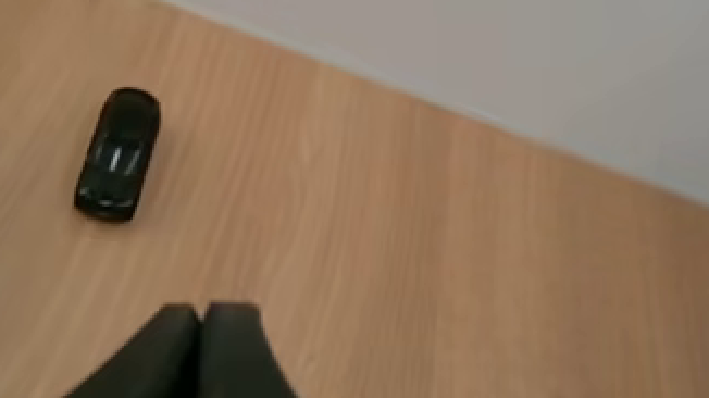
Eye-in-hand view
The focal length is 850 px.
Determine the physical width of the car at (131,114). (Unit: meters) 0.028 metres
